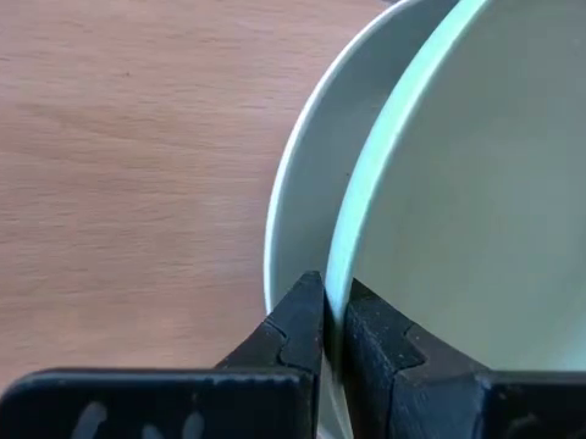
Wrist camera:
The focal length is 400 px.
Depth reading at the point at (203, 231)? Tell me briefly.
Approximately 130 mm.

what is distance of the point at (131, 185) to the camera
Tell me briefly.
The camera is 118 mm from the point at (131, 185).

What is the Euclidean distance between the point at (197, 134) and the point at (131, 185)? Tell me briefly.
roughly 26 mm

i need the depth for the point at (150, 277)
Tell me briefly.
I'd say 124 mm.

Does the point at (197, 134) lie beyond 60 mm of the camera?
yes

